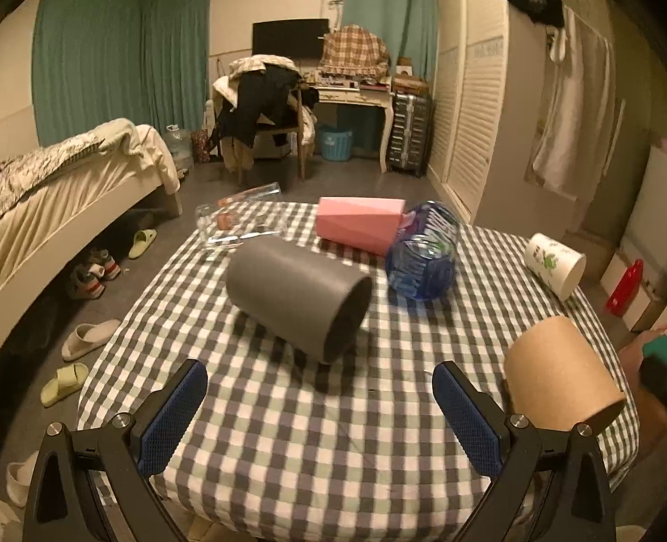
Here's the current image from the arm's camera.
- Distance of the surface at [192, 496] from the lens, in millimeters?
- The surface at [192, 496] sits about 107 millimeters away.
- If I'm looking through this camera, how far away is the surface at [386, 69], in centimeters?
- The surface at [386, 69] sits about 190.2 centimeters away.
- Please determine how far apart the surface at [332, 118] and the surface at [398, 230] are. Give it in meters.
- Roughly 2.507 meters in a straight line.
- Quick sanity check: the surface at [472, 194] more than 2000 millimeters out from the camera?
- No
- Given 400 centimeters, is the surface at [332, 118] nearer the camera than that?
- Yes
